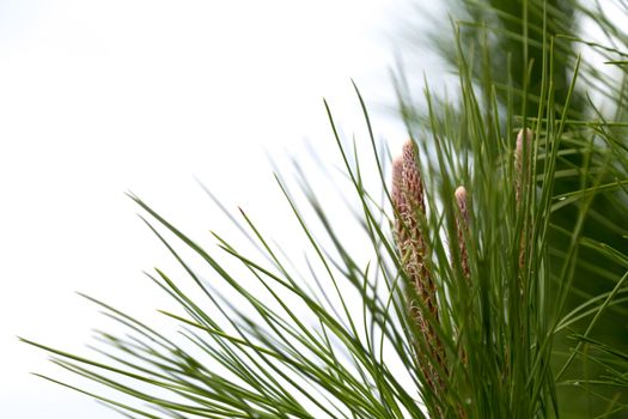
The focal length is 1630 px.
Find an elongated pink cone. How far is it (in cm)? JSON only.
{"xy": [415, 255], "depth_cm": 77.2}
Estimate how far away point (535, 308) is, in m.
0.787
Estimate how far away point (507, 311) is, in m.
0.760
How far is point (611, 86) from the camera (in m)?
1.033
